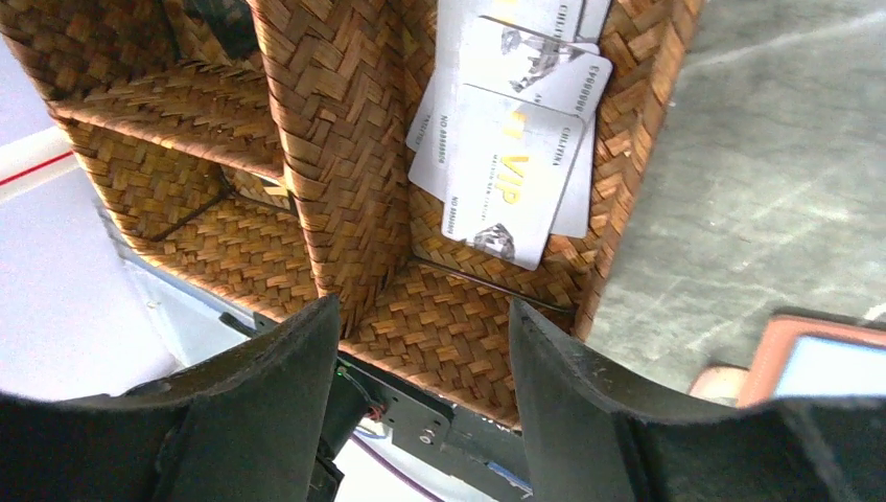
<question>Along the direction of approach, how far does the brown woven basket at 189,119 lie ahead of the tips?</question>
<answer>9 centimetres</answer>
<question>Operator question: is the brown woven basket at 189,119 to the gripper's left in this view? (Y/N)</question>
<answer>Y</answer>
